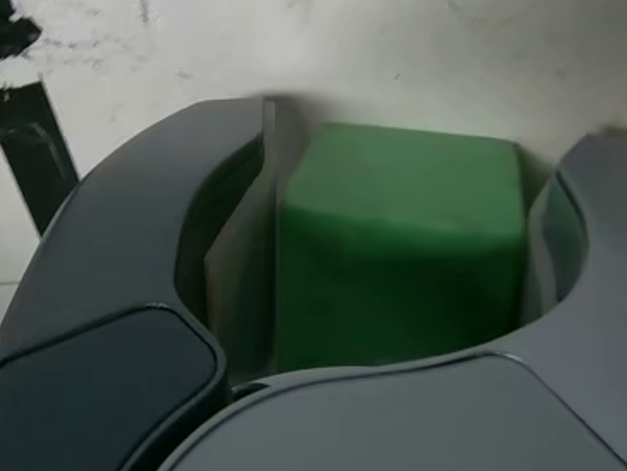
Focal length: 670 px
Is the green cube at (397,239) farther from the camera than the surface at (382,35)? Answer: No
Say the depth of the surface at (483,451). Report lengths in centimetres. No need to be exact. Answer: 6
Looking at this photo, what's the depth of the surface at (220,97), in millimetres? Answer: 143
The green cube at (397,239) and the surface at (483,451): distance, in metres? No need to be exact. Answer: 0.05
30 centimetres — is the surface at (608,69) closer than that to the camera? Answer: Yes
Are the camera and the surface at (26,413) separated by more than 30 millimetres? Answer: Yes
